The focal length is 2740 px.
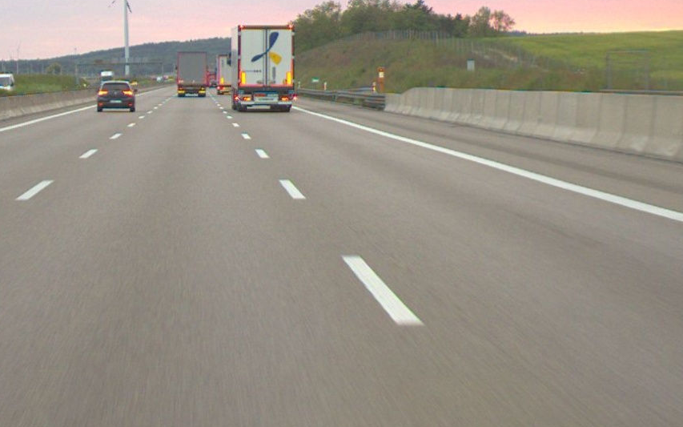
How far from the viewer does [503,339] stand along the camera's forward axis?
53.8 ft

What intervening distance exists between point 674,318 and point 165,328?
331cm

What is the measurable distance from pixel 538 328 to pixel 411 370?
8.65ft

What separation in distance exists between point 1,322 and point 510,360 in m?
3.78

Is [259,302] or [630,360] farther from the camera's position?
[259,302]

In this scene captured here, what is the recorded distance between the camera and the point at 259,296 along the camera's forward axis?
19.4 metres

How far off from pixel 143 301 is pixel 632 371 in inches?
205

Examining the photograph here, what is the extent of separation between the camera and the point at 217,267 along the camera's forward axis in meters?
22.3

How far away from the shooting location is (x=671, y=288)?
2027 cm

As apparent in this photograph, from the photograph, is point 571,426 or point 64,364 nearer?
point 571,426

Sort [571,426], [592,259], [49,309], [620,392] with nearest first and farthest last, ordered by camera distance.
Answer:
1. [571,426]
2. [620,392]
3. [49,309]
4. [592,259]

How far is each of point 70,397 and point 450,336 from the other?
12.2 feet

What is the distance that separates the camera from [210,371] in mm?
14657

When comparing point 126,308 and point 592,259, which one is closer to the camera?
point 126,308

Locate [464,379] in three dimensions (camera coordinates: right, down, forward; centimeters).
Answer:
(63, 85, 1428)

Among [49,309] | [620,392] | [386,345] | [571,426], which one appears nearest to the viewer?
[571,426]

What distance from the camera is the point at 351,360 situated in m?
15.2

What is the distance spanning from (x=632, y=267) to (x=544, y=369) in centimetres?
785

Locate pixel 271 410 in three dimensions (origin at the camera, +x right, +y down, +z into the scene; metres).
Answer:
(-0.33, 0.91, 12.83)

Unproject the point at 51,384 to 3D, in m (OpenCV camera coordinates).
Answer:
(-1.47, 0.86, 13.92)

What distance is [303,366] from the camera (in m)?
14.8

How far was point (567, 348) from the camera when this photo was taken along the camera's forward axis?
15.8m

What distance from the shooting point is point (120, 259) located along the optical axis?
76.6 ft
